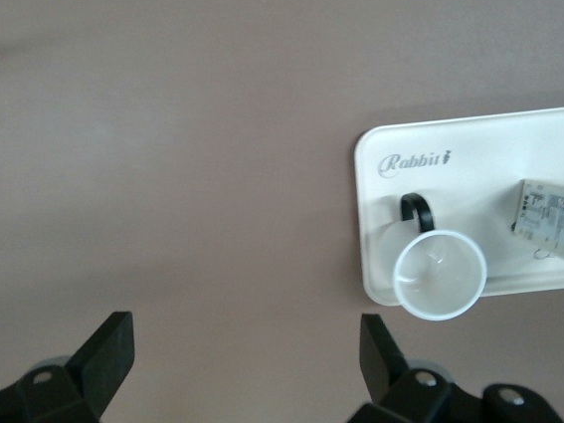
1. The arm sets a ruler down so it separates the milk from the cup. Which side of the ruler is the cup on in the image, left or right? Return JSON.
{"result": "left"}
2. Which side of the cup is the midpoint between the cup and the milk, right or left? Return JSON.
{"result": "right"}
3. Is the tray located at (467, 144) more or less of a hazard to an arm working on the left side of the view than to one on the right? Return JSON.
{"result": "less"}
